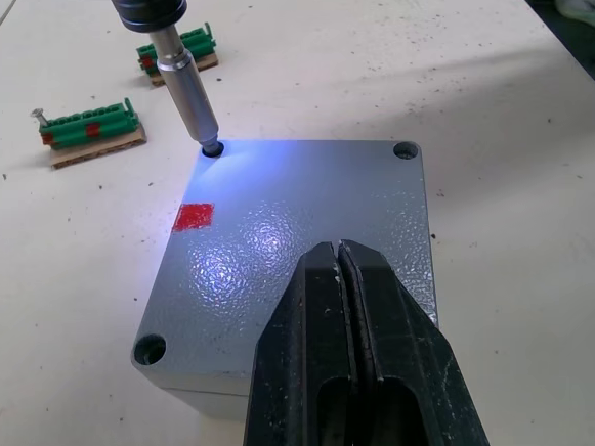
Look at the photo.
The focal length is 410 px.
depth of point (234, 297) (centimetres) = 10.3
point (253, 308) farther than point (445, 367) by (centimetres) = 3.9
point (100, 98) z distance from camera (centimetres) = 24.6
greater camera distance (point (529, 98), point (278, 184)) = point (529, 98)
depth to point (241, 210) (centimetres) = 11.9
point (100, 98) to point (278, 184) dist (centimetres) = 18.2
